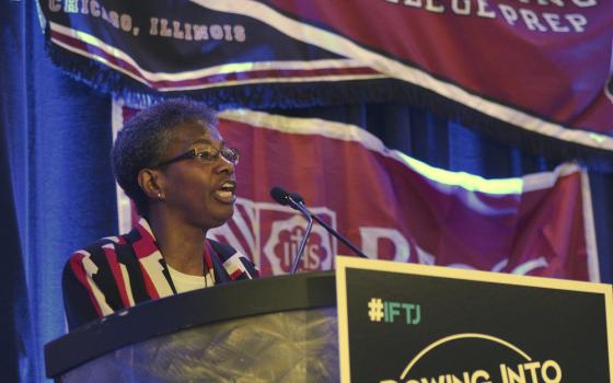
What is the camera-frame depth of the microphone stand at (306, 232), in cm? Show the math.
Edges: (293, 199), (292, 274)
Physical span across the view ≈ 14.2 cm
Span in the image = sqrt((293 - 292)^2 + (274 - 199)^2) = 75 px
Focal length ≈ 2000 px
Depth = focal length * physical span / span in the image = 2000 * 14.2 / 75 = 378.7 cm
